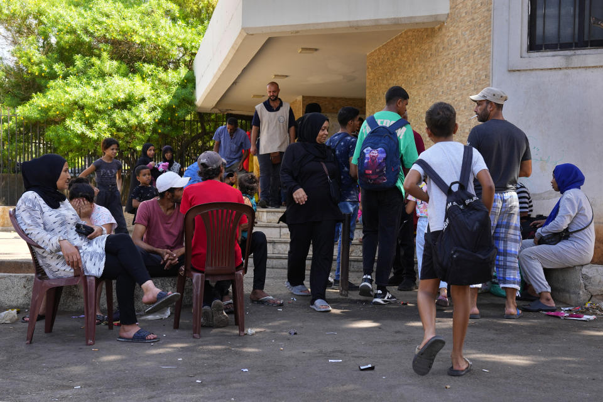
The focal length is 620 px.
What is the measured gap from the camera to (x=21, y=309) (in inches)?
228

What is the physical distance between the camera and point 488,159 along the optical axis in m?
5.52

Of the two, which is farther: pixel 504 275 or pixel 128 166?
pixel 128 166

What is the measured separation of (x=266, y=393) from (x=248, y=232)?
2.23 metres

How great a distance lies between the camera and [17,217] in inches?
185

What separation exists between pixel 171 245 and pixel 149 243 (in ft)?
0.66

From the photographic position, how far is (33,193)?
468 cm

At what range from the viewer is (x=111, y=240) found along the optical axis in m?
4.78

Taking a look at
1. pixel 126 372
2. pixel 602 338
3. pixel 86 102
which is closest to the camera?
pixel 126 372

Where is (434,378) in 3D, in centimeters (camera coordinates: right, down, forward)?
(79, 105, 368)

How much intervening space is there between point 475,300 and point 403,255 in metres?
1.88

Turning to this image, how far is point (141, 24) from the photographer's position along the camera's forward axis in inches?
786

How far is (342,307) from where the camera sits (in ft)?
19.8

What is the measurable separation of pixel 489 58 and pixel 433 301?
4.84m

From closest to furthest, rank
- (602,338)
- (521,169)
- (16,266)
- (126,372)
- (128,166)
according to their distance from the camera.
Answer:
(126,372) → (602,338) → (521,169) → (16,266) → (128,166)

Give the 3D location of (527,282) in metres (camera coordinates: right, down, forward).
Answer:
(2.37, 0.86, 6.51)

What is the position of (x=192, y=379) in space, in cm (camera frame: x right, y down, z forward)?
(-65, 106, 369)

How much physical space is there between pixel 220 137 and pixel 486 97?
6.68 meters

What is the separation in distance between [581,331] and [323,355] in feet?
7.47

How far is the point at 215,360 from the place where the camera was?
4145 mm

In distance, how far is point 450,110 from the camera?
4.01m

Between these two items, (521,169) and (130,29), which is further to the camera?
(130,29)

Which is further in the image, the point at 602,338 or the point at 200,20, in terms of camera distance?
the point at 200,20
